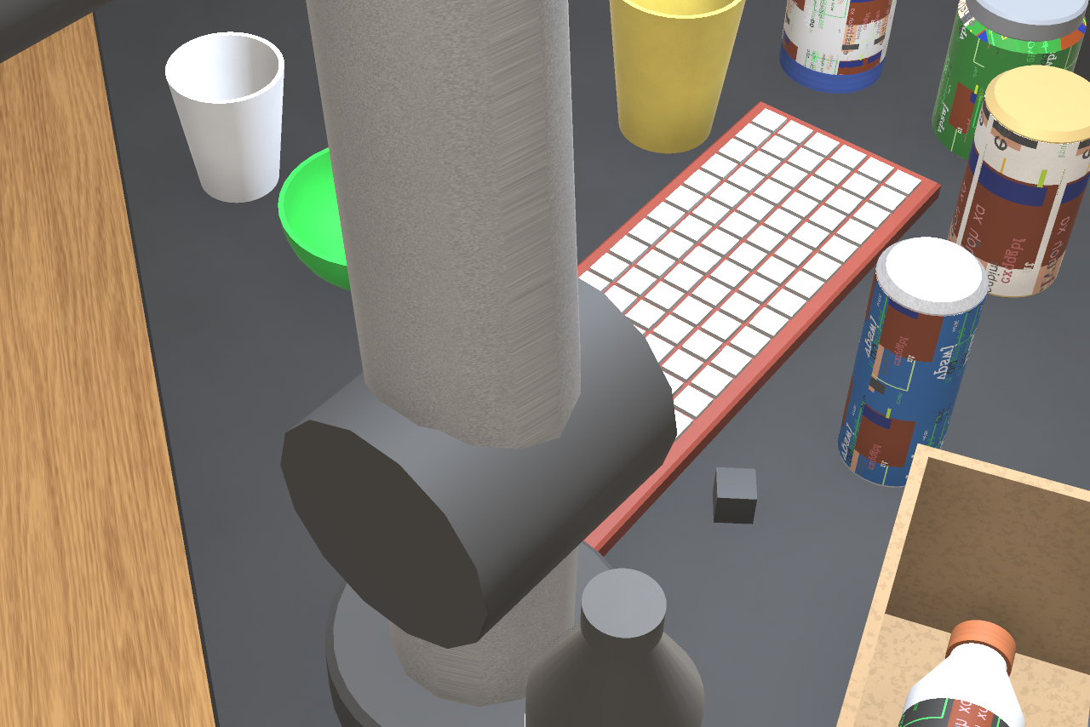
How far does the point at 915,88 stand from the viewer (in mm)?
1135

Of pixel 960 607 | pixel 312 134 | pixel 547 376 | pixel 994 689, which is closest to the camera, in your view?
pixel 547 376

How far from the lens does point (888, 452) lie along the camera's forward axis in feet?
2.876

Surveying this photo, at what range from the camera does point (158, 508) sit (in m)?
2.078

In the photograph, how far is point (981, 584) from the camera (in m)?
0.802

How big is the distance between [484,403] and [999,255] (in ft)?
1.483

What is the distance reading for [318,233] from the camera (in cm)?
100.8

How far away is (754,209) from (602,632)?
18.55 inches

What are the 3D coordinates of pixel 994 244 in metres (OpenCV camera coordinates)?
(0.252, -0.067, 0.972)

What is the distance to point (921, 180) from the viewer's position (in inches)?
41.31

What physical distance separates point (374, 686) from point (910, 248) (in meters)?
0.326

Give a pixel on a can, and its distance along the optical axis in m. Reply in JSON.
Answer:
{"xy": [910, 356], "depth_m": 0.826}

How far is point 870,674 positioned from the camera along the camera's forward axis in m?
0.817

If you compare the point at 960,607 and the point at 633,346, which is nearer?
the point at 633,346

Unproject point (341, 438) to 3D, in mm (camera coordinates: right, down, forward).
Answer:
(-76, 28, 644)

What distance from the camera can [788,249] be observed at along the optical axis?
0.999 m

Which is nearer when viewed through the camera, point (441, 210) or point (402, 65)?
point (402, 65)

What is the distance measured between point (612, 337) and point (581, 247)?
34.5cm
